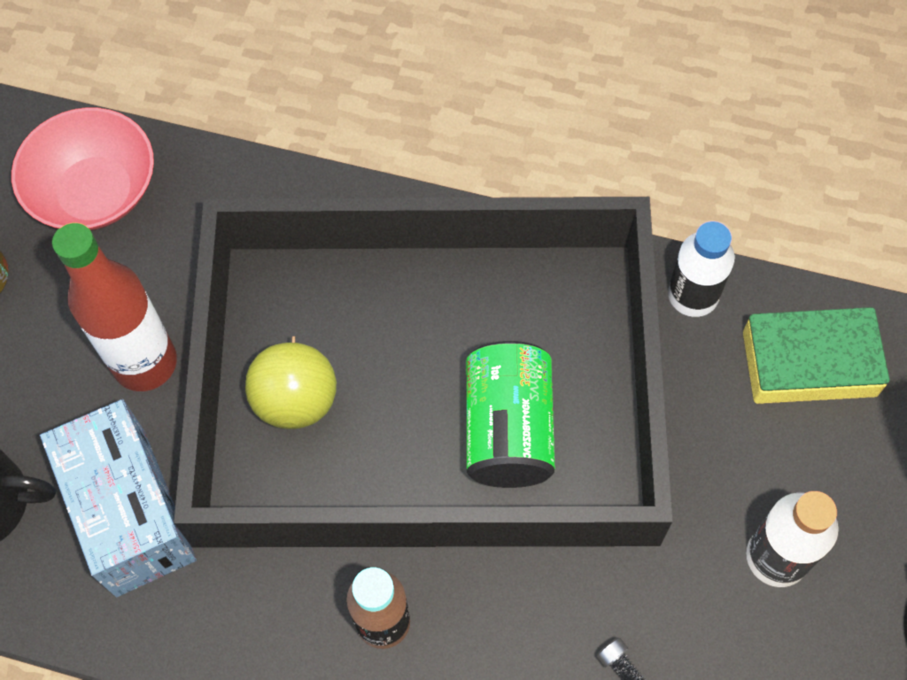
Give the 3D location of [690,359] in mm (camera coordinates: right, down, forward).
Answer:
(215, 18, 1173)

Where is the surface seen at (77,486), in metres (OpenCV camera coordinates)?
(-0.305, 0.119, 1.050)

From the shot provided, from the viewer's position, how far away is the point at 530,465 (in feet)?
3.487

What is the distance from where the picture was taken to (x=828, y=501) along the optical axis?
0.978m

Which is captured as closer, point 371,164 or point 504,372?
point 504,372

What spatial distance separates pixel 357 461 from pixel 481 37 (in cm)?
112.3

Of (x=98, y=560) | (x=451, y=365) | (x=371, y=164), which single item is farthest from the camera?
(x=371, y=164)

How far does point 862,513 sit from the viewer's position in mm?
1113

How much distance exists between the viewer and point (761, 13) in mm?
2091

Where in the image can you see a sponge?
(815,355)

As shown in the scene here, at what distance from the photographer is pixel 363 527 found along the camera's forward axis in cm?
105.0

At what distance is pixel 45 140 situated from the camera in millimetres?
1243

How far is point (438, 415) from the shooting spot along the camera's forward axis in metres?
1.151

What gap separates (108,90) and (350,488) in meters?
1.155

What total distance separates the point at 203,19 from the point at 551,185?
2.098 ft

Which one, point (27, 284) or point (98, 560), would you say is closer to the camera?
point (98, 560)

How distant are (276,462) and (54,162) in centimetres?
38.1

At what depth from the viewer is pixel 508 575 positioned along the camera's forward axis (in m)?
1.095
